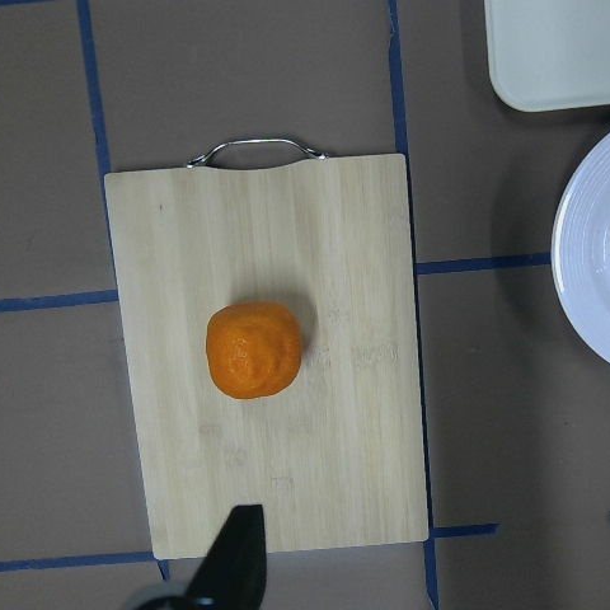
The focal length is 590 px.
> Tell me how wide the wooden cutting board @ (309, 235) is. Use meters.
Best guess: 0.24m.
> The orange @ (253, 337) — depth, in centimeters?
Around 43cm.
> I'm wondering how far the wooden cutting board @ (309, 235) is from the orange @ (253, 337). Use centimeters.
Close to 10cm.
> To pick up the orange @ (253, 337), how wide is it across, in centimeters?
7cm or so.
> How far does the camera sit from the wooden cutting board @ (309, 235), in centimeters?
Its depth is about 48cm.
